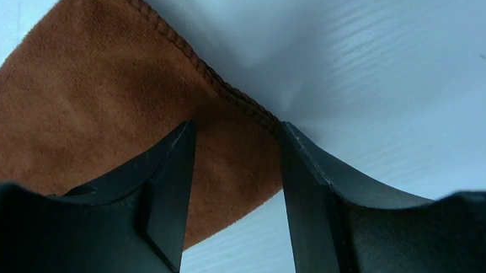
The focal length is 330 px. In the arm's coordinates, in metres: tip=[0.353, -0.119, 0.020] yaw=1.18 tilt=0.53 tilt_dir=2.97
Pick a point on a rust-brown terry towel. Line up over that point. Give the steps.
Rust-brown terry towel: at (102, 79)
Where the gripper would land: (237, 126)
Offset right in the picture ≈ -0.059 m
Offset up in the picture ≈ 0.022 m
Picture right, in the arm's axes = (cos(yaw), sin(yaw)) = (cos(1.18), sin(1.18)) = (0.381, 0.925)
Picture up, in the arm's axes = (-sin(yaw), cos(yaw)) = (-0.925, 0.381)
Move = offset right × picture right + offset up × picture up = -0.059 × (0.381, 0.925) + 0.022 × (-0.925, 0.381) = (-0.043, -0.046) m
Goal = tip + move = (0.353, -0.119) + (-0.043, -0.046) = (0.310, -0.165) m
Length of the move = √((-0.043)² + (-0.046)²) = 0.063 m
Lined up before the move (within 0.02 m)? 0.063 ≥ 0.02, so no
